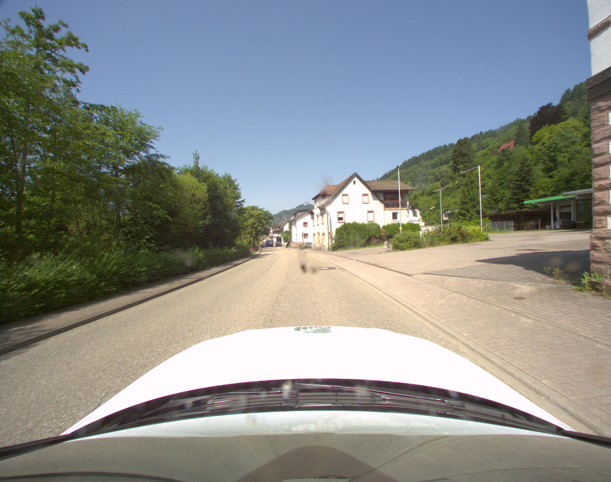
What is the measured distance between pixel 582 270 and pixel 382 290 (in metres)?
4.06

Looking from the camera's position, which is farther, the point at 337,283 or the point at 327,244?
the point at 327,244

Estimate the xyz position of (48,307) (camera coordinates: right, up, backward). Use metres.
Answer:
(-6.51, -1.67, -5.69)

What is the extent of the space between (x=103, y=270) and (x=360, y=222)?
3279cm

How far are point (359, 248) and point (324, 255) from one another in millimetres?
8335

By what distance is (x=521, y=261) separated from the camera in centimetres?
827

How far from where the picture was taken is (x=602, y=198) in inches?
165

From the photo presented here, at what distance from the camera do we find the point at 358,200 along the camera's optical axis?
119 feet

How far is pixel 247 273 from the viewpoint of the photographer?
11.9 meters

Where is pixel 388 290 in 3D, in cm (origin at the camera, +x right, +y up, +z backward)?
(231, -148, -672)

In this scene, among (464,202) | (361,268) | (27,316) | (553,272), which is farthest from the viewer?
(464,202)

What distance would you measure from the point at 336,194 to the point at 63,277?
32.4 m

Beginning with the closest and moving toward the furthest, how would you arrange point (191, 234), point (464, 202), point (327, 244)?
1. point (191, 234)
2. point (327, 244)
3. point (464, 202)

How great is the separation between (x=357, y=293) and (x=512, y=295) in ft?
11.2

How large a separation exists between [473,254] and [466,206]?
217 ft

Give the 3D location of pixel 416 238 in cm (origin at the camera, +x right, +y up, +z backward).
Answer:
(885, 13, -1897)

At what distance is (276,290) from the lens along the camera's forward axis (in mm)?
7256

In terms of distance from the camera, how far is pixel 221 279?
10693 millimetres

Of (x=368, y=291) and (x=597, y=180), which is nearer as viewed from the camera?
(x=597, y=180)

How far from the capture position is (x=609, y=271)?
13.5 ft

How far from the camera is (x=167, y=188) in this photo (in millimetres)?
13166

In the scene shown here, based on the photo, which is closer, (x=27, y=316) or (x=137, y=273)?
(x=27, y=316)

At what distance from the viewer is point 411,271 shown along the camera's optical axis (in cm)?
901
